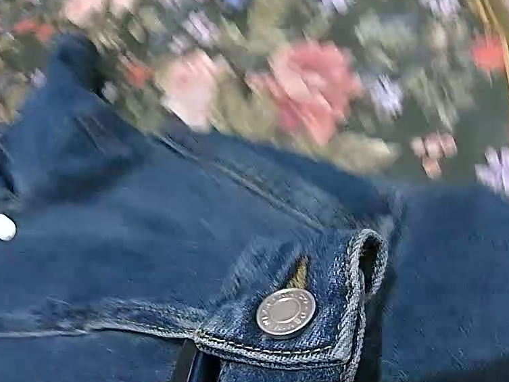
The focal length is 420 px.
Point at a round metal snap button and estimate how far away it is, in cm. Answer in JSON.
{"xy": [284, 314], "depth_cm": 11.0}
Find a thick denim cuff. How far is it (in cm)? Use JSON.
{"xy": [286, 347], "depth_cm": 10.2}
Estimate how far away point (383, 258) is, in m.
0.127
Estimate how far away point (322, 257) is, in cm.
11.9
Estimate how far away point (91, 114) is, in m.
0.223
